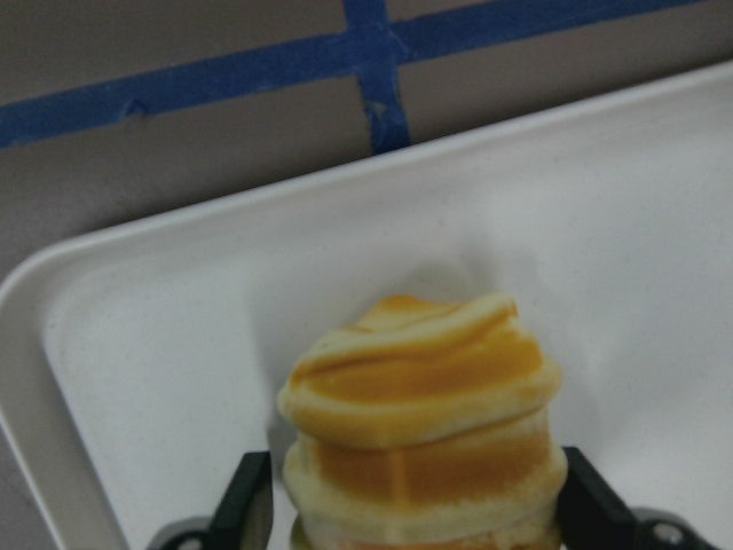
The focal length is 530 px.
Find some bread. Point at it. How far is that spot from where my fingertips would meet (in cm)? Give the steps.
Where the fingertips would meet: at (408, 468), depth ≈ 16.0 cm
Bread: at (416, 403), depth ≈ 10.9 cm
Forward = object depth - fingertip depth = 10.9 - 16.0 = -5.1 cm
Right of the fingertips ≈ -0.2 cm
Down from the fingertips ≈ -3.2 cm
Distance = √(forward² + right² + down²) = √((-5.1)² + (-0.2)² + (-3.2)²) = 6.0 cm
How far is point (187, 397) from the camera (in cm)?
14.7
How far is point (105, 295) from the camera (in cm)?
14.0
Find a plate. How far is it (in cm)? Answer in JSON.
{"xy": [154, 332], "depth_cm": 14.3}
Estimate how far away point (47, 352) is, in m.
0.14
